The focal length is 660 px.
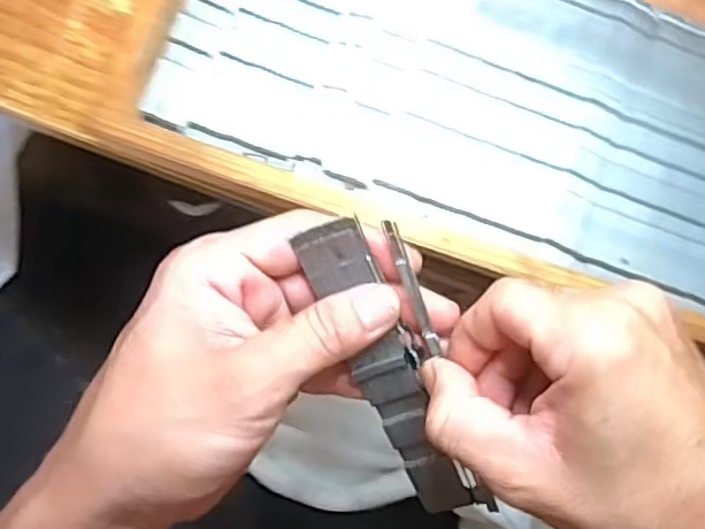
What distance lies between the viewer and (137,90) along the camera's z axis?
308 mm

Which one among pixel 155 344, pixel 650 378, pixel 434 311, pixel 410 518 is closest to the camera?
pixel 650 378

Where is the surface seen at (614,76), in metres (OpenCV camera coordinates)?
(0.135, -0.096, 0.317)

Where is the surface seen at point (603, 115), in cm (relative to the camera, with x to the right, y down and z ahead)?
(12.8, -7.5, 31.5)

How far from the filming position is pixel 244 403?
0.226m

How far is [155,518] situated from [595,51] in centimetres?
28.3

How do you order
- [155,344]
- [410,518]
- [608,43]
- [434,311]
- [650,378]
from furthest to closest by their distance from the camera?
[410,518] → [608,43] → [434,311] → [155,344] → [650,378]

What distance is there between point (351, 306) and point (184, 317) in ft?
0.190

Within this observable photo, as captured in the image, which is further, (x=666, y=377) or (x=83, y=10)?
(x=83, y=10)

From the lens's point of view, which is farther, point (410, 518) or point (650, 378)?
point (410, 518)

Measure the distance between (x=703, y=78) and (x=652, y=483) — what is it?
224mm

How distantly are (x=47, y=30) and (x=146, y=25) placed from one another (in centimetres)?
6.3

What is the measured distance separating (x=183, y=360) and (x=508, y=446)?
0.112m

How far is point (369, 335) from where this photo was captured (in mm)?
254

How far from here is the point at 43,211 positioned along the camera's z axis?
756 millimetres

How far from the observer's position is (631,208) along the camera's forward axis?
1.021ft

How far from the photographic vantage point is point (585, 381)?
0.643 ft

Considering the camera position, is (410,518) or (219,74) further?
(410,518)

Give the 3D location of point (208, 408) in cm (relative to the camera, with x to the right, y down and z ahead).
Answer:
(-4.4, 4.6, 22.6)

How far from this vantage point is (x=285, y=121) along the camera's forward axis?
320 millimetres

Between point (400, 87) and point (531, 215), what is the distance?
0.089 m

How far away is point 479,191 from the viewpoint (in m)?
0.317

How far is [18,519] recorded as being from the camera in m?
0.241
